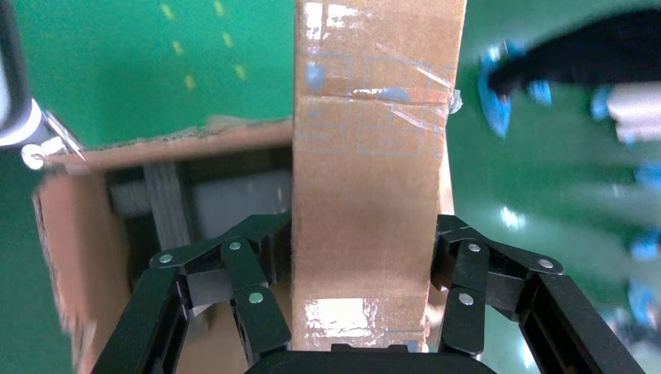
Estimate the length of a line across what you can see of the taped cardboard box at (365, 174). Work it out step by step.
True size: about 5.1 cm
Endpoints: (293, 173), (439, 176)
Apparent size = sqrt((439 - 293)^2 + (176 - 173)^2) = 146 px
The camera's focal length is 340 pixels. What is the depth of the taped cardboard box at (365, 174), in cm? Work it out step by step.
Distance from the camera = focal length * true size / apparent size = 340 * 5.1 / 146 = 11.9 cm
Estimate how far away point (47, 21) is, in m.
0.449
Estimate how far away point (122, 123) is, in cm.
48.6
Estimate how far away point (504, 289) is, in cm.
10.7
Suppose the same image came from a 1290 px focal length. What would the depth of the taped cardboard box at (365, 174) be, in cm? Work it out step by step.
Distance from the camera = focal length * true size / apparent size = 1290 * 5.1 / 146 = 45.1 cm
